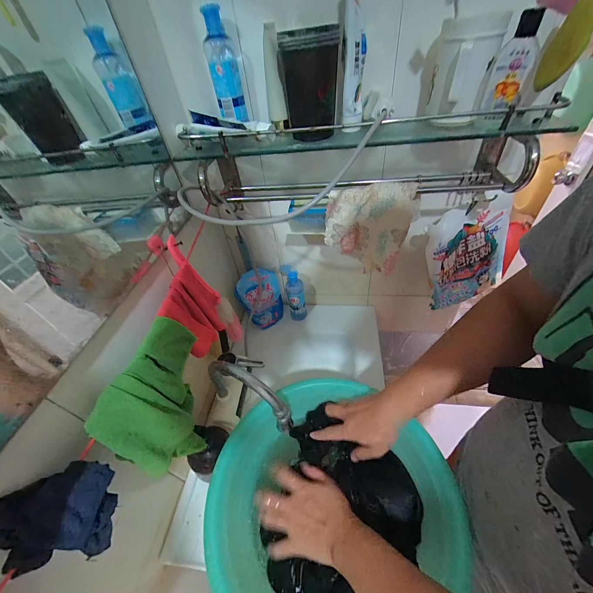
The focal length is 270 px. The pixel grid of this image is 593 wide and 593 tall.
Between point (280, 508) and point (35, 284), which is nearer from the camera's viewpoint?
point (280, 508)

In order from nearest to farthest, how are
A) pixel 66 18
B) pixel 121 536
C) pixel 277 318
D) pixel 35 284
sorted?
pixel 121 536
pixel 66 18
pixel 277 318
pixel 35 284

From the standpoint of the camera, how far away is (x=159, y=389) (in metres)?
0.342

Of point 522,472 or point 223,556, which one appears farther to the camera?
point 223,556

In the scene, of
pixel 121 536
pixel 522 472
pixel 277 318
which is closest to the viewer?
pixel 522 472

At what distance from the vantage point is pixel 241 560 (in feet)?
1.240

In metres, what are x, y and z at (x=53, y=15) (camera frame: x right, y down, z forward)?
(-0.402, -0.466, 0.440)

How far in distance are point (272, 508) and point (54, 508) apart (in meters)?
0.283

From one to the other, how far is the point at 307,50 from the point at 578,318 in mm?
430

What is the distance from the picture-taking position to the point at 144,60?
0.483 meters

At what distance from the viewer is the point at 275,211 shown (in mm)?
640

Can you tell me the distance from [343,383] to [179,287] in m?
0.340

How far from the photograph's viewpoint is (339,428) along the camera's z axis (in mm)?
446

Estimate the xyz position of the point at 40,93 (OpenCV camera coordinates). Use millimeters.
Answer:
(-433, -342, 449)

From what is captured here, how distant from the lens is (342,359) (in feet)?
2.465

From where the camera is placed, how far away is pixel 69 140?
49.6 centimetres

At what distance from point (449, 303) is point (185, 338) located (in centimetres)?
61.6

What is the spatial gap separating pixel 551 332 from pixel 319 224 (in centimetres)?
42.3

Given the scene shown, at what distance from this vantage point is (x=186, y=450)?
1.220ft

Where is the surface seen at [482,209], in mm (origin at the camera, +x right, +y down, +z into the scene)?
(388, -182, 553)

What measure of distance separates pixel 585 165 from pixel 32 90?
67.17 inches

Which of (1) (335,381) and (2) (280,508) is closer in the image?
(2) (280,508)

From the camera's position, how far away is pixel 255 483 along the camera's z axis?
0.467 metres
